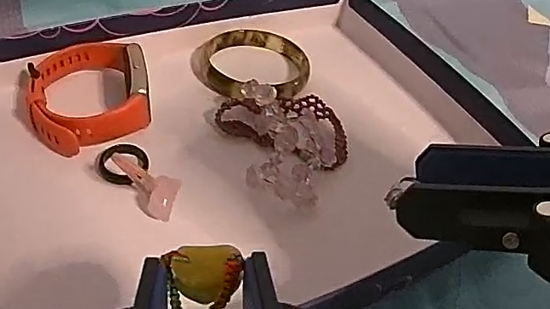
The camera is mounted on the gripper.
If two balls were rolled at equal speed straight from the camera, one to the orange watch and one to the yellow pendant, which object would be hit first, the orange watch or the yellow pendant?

the yellow pendant

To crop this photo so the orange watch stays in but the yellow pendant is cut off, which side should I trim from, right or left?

right

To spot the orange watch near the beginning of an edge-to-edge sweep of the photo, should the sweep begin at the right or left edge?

left

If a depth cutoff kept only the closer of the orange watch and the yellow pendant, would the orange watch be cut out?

yes

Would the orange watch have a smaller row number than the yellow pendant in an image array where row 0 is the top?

yes

